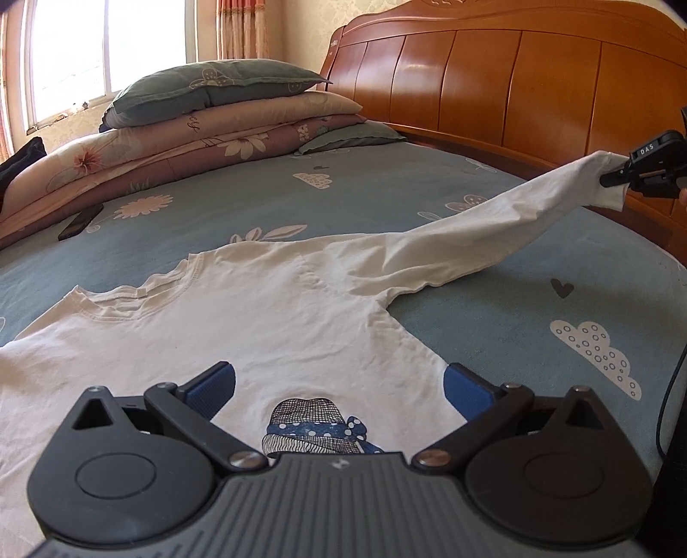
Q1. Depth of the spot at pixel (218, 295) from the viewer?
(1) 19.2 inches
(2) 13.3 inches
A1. 2

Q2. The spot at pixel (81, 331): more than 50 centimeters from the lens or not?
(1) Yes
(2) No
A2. 2

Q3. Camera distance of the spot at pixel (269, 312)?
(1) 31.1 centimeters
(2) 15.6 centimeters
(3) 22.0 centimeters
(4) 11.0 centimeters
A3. 1

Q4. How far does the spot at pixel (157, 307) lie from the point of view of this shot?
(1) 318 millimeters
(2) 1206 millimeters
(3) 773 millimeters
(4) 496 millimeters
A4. 1

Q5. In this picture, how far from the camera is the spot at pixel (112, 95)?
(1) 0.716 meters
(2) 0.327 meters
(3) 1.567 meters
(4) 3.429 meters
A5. 3

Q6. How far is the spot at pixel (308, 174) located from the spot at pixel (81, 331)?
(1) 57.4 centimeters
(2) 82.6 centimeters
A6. 1

